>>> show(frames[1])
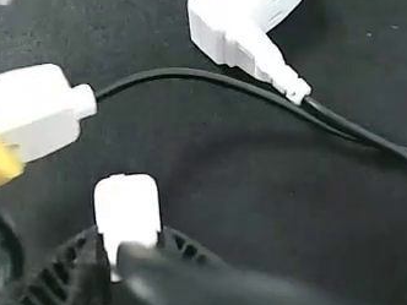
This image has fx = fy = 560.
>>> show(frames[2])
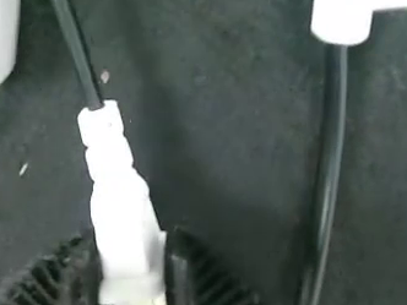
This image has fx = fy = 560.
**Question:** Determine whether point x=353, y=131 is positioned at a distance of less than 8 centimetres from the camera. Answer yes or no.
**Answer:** No

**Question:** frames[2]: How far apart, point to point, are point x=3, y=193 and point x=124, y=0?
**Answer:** 5.5 centimetres

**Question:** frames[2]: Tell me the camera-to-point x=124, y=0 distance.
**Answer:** 11.6 centimetres

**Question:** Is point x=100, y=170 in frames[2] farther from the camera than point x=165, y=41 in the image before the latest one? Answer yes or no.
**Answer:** No

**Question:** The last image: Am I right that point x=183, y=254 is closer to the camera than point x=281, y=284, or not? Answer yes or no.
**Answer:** Yes

